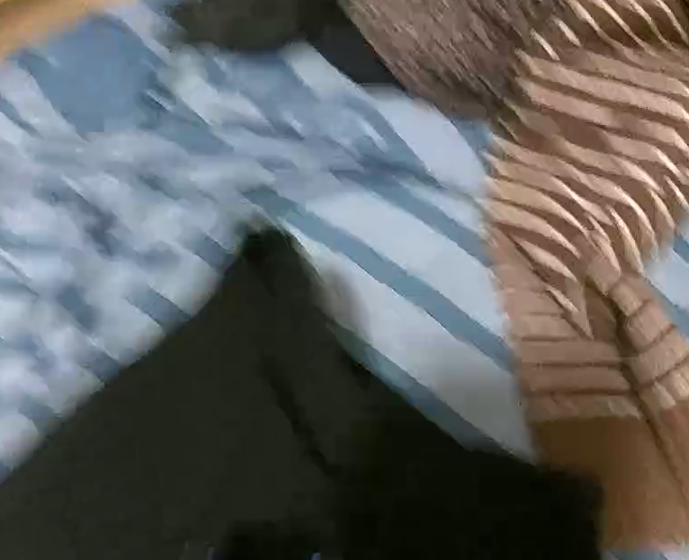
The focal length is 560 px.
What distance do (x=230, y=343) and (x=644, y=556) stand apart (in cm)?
20.1

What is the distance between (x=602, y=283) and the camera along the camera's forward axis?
0.811 ft

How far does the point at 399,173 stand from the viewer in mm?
309

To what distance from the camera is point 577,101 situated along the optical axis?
9.70 inches

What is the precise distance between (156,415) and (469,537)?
12.8 centimetres

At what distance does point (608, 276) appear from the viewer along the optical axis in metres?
0.247

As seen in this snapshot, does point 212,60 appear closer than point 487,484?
No

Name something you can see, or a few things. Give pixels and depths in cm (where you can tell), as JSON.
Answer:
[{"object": "brown striped garment", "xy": [625, 146], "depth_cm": 24.1}, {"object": "black garment", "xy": [338, 469]}]

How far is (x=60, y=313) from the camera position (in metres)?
0.270

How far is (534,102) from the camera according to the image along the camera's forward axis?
0.253 meters

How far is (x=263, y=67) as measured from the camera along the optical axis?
1.210 feet

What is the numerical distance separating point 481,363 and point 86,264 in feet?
0.691

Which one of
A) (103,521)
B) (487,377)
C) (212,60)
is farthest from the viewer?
(212,60)

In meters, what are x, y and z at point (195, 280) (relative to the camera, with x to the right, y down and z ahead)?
(-0.077, -0.001, 0.282)

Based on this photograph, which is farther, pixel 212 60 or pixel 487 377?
pixel 212 60

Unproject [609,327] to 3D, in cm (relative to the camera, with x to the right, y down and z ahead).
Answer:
(12.5, 1.6, 23.9)

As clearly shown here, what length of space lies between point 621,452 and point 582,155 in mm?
137

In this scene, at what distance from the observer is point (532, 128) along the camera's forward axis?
25.6 centimetres
